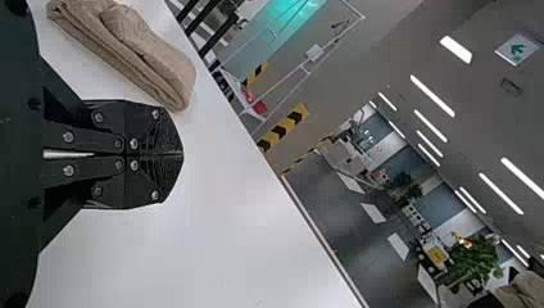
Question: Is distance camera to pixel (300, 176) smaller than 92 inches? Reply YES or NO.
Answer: NO

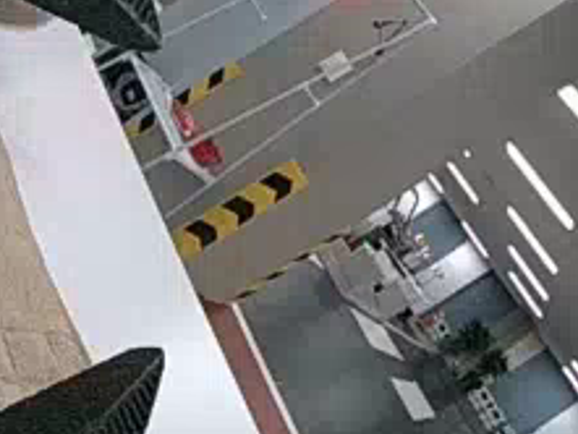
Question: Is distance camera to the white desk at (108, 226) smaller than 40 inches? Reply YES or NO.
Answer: YES

